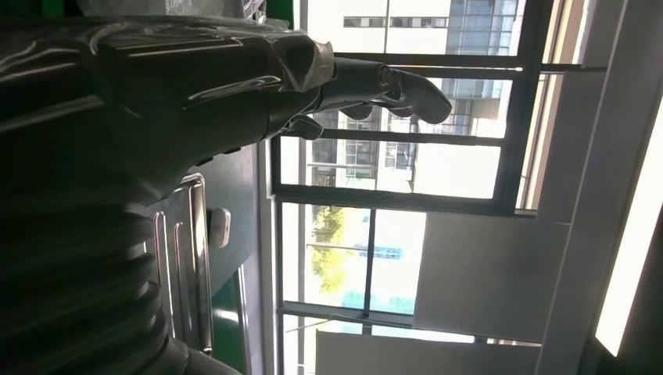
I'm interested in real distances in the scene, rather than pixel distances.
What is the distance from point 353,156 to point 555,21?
67.79 inches

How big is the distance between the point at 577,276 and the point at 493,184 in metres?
0.861

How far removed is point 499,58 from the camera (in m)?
2.422

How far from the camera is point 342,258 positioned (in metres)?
3.302

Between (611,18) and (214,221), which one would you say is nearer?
(214,221)

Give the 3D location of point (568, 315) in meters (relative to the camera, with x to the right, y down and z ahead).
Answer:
(1.774, 0.931, 2.505)

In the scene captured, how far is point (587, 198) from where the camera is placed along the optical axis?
2.277m

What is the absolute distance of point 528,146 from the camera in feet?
8.319

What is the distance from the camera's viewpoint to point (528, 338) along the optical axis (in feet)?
9.115

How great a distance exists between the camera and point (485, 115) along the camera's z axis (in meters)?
2.601

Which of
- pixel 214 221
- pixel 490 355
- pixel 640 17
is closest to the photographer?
pixel 214 221

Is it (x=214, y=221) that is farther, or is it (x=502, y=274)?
(x=502, y=274)

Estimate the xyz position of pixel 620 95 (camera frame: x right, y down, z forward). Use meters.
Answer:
(1.822, -0.597, 2.108)

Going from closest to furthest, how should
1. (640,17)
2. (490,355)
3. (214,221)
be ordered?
1. (214,221)
2. (640,17)
3. (490,355)

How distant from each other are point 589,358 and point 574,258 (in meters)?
0.805

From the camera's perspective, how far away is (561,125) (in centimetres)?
236.4

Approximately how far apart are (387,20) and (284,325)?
118.29 inches

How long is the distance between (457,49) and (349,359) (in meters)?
2.718

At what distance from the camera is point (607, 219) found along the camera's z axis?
7.472 feet

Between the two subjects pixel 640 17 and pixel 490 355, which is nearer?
pixel 640 17

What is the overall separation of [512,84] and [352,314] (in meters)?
2.469

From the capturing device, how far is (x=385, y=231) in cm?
313.9

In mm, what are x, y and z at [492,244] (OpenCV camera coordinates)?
(1293, 428, 2701)
